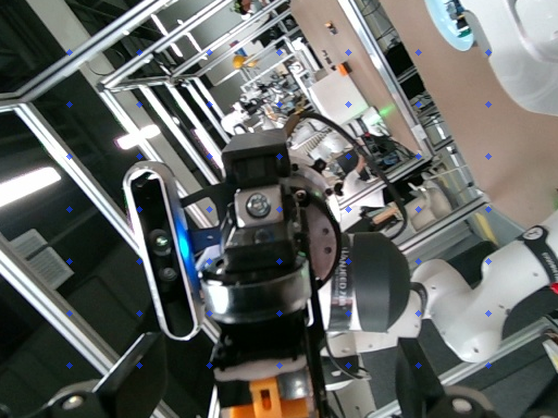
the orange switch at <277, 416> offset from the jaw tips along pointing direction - 76 mm
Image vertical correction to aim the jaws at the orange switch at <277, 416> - Down
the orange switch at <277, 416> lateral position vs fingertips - Left by 8 mm
